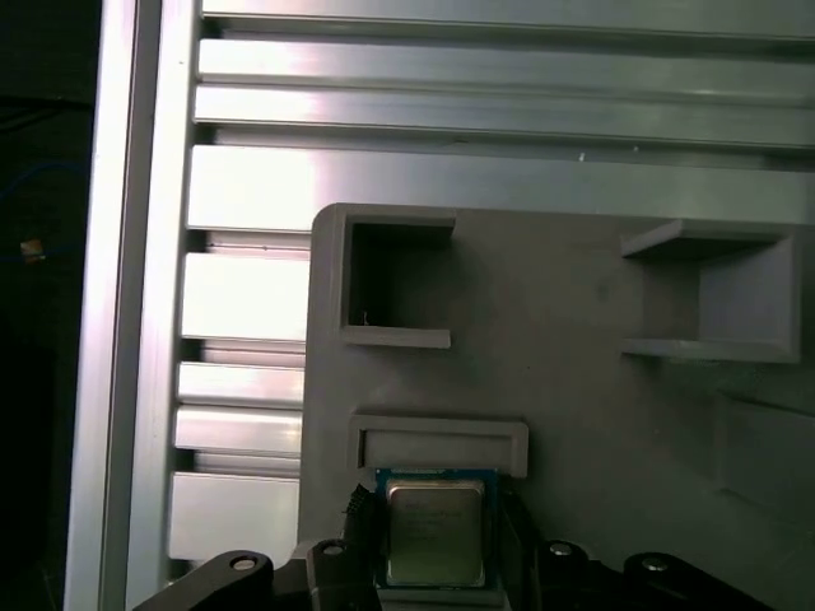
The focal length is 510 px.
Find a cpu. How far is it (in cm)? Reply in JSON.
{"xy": [436, 531], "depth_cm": 14.5}
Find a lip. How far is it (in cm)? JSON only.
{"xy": [441, 441], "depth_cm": 16.4}
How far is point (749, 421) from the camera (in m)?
0.157
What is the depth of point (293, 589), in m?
0.099
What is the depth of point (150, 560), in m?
0.181
